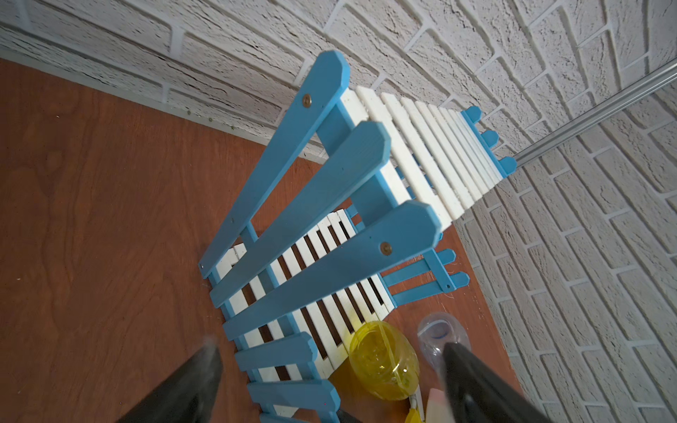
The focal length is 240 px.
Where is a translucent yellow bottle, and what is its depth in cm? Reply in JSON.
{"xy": [384, 360], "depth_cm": 33.2}
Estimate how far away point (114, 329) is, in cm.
24.2
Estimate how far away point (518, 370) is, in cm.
70.1
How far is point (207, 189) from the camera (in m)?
0.364
